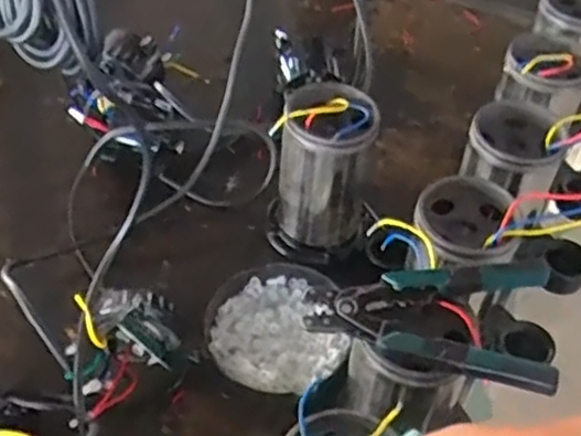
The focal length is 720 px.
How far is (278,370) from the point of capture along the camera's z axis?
0.680 meters

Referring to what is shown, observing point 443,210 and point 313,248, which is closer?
point 443,210

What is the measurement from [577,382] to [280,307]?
122.2 centimetres

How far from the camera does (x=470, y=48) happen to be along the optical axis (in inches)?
42.02

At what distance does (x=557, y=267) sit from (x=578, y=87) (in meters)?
0.188

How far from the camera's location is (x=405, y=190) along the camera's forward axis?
2.953 ft

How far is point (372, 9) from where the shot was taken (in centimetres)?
113.4

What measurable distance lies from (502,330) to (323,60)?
0.422m

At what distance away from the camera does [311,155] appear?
2.245ft

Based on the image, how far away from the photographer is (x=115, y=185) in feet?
2.751

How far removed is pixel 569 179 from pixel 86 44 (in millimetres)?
580

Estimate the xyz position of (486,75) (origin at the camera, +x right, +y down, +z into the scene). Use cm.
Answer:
(28.0, -20.2, 102.8)

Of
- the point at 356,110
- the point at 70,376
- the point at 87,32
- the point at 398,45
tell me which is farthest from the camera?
the point at 398,45

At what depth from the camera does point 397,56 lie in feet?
3.473

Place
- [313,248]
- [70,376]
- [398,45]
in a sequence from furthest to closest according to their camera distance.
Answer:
[398,45] > [313,248] > [70,376]

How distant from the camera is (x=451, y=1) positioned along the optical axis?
1148 millimetres

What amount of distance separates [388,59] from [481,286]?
0.591 m

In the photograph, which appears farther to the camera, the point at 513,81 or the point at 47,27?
the point at 513,81

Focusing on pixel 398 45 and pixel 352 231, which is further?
pixel 398 45

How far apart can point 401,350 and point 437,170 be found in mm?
447

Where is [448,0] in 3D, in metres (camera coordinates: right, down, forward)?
(0.251, -0.345, 1.152)

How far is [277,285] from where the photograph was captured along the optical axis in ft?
2.430

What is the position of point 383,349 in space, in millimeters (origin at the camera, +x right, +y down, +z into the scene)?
(66, 93, 510)
